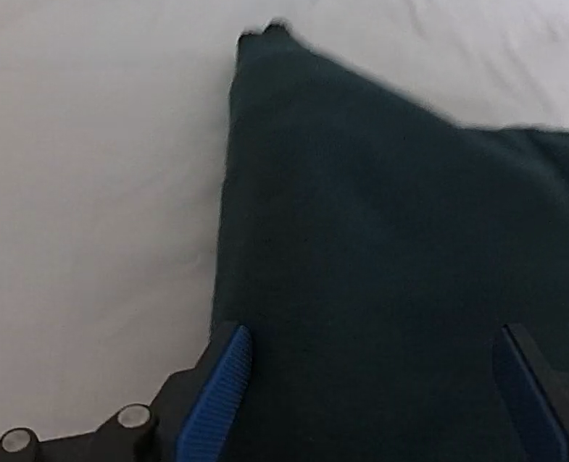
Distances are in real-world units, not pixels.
| the spot at 103,150 to the spot at 244,256 dist | 11.1cm |
| 3D dist the spot at 446,177 to the spot at 227,416 | 12.5cm |
| camera proximity the spot at 103,150 vs the spot at 446,177 | The spot at 446,177 |
| 3D distance between the spot at 375,179 and the spot at 304,344 | 7.2cm |
| depth of the spot at 375,179 | 16.8cm |
| the spot at 244,256 depth | 15.0cm |
| d_depth(the spot at 529,305, the spot at 227,416) | 3.7cm |
| the spot at 304,344 depth | 12.9cm |
